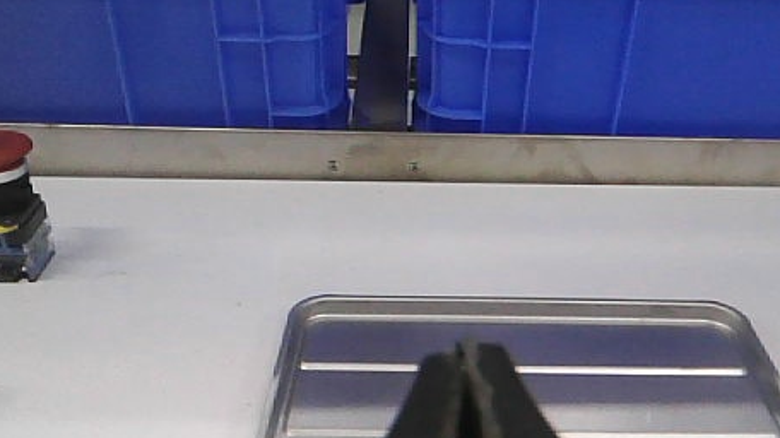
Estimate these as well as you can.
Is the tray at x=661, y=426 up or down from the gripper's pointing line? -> It's down.
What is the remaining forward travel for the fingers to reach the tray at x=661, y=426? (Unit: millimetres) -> About 220 mm.
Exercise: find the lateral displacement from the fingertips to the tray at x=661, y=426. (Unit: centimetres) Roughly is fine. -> Maybe 9 cm right.
